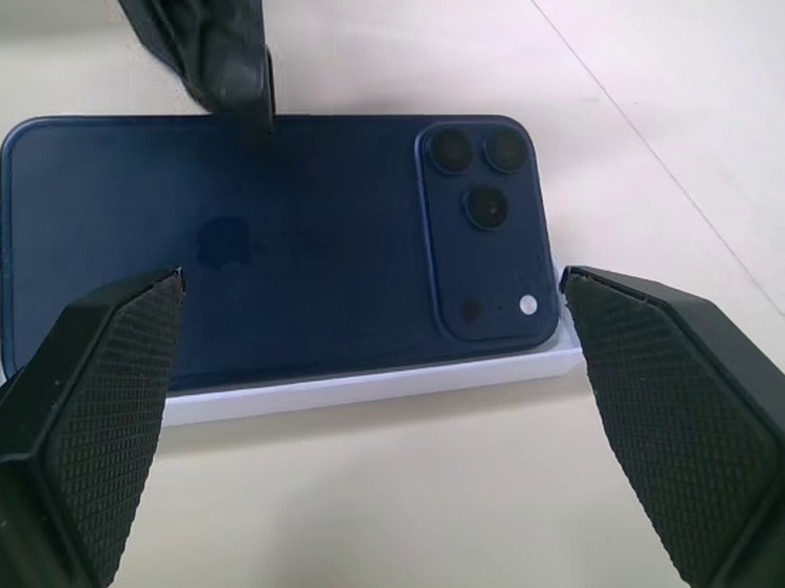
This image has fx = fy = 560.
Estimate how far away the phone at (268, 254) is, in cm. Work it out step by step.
Physical size ≈ 15.2 cm
Endpoints: (0, 254), (549, 254)
Apparent size = 549 - 0 = 549 px
Depth = focal length * physical size / apparent size = 560 * 15.2 / 549 = 15.5 cm
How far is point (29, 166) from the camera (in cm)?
14.1
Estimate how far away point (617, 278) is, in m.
0.089
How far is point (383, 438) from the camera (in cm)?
15.1
